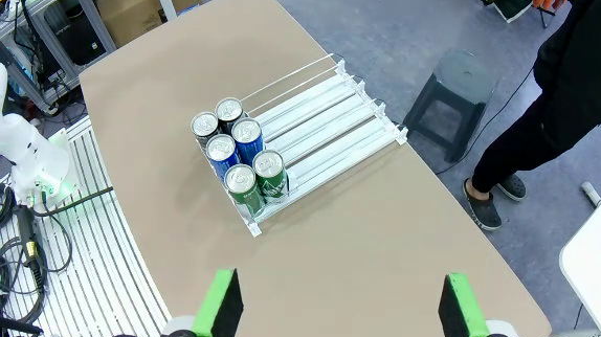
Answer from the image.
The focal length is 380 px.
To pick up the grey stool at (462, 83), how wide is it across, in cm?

The grey stool at (462, 83): about 28.2 cm.

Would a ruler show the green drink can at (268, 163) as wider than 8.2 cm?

No

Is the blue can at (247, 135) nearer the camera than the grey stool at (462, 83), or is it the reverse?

Closer: the blue can

